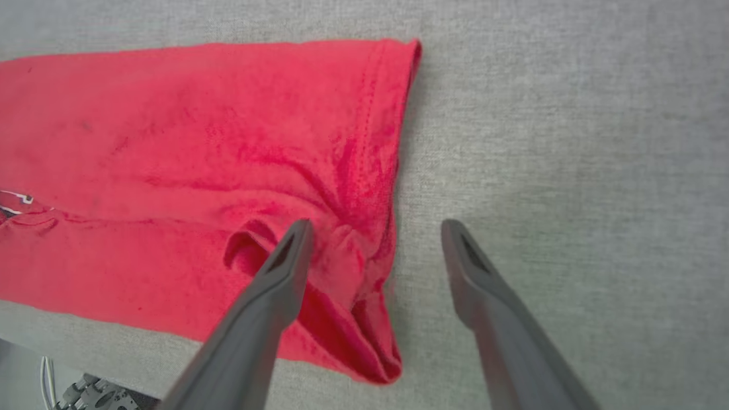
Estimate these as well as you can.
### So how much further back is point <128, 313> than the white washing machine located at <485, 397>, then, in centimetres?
I don't see the white washing machine anywhere in the frame.

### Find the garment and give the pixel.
<181, 141>

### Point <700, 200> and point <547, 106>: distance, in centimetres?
The estimated distance from point <547, 106> to point <700, 200> is 6.2 cm.

